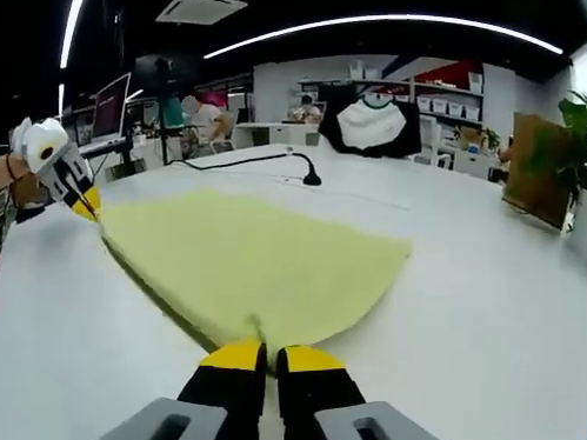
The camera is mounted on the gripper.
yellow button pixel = can't see any yellow button
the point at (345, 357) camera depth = 139 mm
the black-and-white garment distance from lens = 1003 mm
